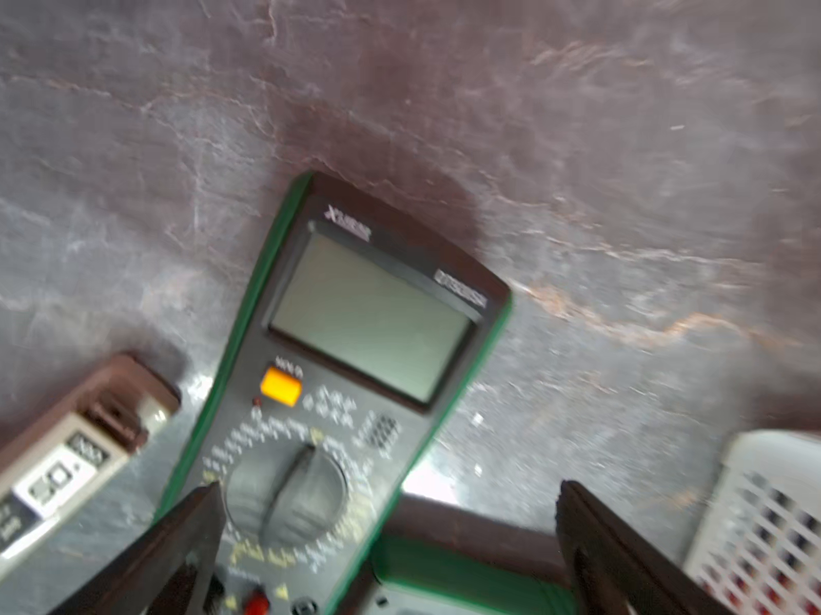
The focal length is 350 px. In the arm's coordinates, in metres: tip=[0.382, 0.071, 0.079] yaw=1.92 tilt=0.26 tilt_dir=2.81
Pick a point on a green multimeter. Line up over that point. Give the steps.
Green multimeter: at (371, 316)
Going straight down, the gripper lands at: (371, 420)
Gap right in the image ≈ 0.002 m
Gap up in the image ≈ 0.037 m
Image right, in the arm's axes = (cos(yaw), sin(yaw)) = (cos(1.92), sin(1.92)) = (-0.342, 0.940)
Image up, in the arm's axes = (-sin(yaw), cos(yaw)) = (-0.940, -0.342)
Move = gap right × image right + gap up × image up = 0.002 × (-0.342, 0.940) + 0.037 × (-0.940, -0.342) = (-0.035, -0.011) m
Goal = tip + move = (0.382, 0.071) + (-0.035, -0.011) = (0.347, 0.060) m
Distance to move = √((-0.035)² + (-0.011)²) = 0.037 m
Already lined up (within 0.02 m)? 0.037 ≥ 0.02, so no
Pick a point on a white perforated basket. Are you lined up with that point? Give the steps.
White perforated basket: at (788, 541)
Going straight down, the gripper lands at: (371, 420)
Gap right in the image ≈ 0.194 m
Gap up in the image ≈ -0.070 m
Image right, in the arm's axes = (cos(yaw), sin(yaw)) = (cos(1.92), sin(1.92)) = (-0.342, 0.940)
Image up, in the arm's axes = (-sin(yaw), cos(yaw)) = (-0.940, -0.342)
Move = gap right × image right + gap up × image up = 0.194 × (-0.342, 0.940) + (-0.070) × (-0.940, -0.342) = (-0.001, 0.206) m
Goal = tip + move = (0.382, 0.071) + (-0.001, 0.206) = (0.381, 0.277) m
Distance to move = √((-0.001)² + 0.206²) = 0.206 m
Lined up (within 0.02 m)? 0.206 ≥ 0.02, so no
